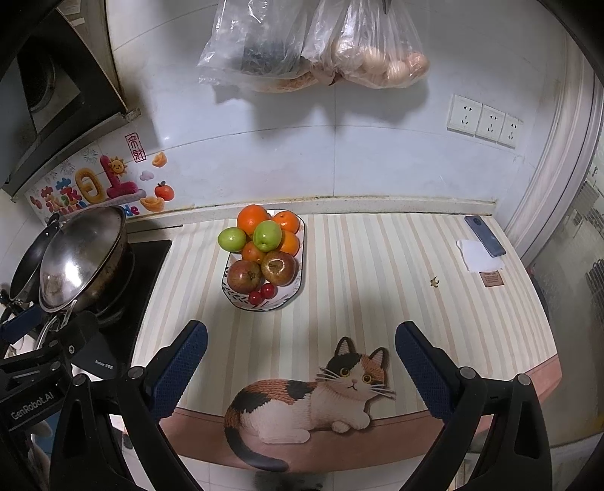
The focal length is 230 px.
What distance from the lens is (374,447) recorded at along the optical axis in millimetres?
253

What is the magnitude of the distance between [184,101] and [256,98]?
153 mm

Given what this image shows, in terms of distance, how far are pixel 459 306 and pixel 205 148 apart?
0.643m

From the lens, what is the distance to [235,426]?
287 millimetres

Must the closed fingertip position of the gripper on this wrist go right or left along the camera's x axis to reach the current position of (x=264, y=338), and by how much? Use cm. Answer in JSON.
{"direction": "left", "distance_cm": 6.5}

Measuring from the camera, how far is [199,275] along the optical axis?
19.14 inches

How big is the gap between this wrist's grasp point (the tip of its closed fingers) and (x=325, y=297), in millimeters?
314

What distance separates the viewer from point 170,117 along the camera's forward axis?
374 mm

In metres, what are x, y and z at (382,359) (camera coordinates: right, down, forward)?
(0.137, 0.174, 0.351)

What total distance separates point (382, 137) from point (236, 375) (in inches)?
21.49

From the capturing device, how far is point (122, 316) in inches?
16.24

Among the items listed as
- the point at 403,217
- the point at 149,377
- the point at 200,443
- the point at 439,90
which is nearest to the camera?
the point at 149,377

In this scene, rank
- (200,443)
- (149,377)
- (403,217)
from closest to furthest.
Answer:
(149,377) < (200,443) < (403,217)

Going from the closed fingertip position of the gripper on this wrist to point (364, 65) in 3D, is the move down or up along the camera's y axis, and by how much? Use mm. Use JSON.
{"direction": "up", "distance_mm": 324}

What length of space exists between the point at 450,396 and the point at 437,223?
601mm

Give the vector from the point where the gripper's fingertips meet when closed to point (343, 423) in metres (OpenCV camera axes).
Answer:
(0.064, 0.220, 0.157)

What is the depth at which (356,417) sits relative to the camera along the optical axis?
0.956 ft

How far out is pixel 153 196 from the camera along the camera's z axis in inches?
21.04

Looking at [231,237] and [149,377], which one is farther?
[231,237]

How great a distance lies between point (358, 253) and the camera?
0.501 meters

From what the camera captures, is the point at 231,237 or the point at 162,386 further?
the point at 231,237

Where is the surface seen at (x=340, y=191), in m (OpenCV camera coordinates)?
(0.096, -0.160, 0.553)

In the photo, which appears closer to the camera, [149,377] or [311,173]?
[149,377]

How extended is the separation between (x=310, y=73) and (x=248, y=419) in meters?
0.567

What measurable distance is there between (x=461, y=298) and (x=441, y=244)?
156mm

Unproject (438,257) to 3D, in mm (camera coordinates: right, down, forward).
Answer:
(322, 3, 477)

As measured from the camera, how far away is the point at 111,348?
0.360 metres
